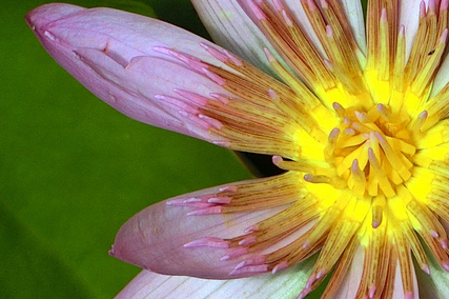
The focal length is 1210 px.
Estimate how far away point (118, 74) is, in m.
0.192
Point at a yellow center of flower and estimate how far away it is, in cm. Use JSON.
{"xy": [361, 138], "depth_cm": 19.9}
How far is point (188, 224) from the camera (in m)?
0.193
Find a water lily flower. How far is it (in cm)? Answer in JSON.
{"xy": [364, 137], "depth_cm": 19.8}
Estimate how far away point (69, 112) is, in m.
0.235
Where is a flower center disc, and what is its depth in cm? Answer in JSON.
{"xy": [372, 150], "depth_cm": 19.3}
